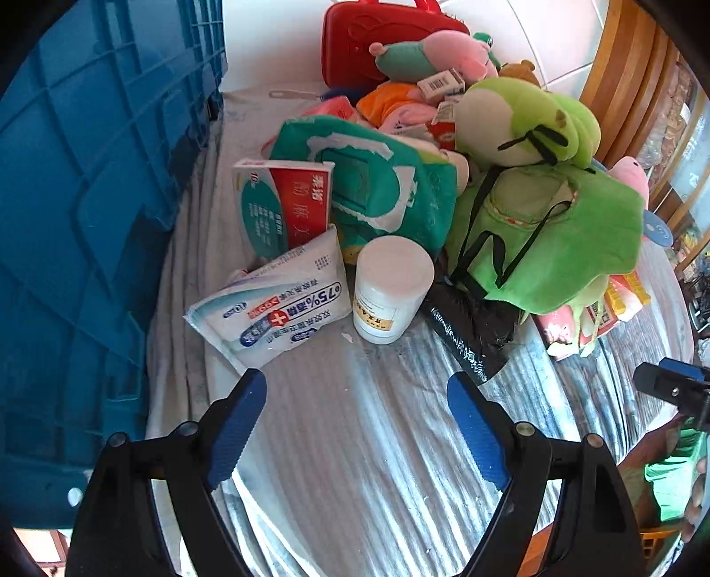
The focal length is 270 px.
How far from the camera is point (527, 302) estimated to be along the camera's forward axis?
162mm

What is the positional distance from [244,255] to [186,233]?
8.0 centimetres

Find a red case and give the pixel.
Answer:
[377,31]

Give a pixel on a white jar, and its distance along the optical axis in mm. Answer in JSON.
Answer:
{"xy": [391, 289], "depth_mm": 144}

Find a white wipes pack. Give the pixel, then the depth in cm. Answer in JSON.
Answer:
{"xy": [275, 306], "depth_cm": 17.2}

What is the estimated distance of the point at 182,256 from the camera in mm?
220

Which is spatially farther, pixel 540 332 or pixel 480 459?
pixel 540 332

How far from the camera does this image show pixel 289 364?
7.35 inches

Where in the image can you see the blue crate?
[80,221]

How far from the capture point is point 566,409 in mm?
175

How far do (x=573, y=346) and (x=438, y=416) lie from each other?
5.33 inches

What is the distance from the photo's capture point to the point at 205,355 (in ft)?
0.588

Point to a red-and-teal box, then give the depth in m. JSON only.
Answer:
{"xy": [284, 204], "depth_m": 0.168}

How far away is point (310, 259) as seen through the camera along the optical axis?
0.172 metres

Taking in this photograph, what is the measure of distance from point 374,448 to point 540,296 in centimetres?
15.3

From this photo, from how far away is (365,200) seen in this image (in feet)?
0.566

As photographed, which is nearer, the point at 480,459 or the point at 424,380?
the point at 480,459

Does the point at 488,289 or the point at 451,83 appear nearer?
the point at 488,289

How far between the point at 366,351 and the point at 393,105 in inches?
13.33

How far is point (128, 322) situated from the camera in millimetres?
145

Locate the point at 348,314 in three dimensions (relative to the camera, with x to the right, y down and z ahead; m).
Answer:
(-0.003, 0.013, 0.208)

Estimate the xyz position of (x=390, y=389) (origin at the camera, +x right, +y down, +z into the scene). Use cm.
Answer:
(2.6, 6.4, 18.3)

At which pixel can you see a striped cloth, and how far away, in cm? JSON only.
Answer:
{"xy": [377, 421], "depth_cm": 17.1}
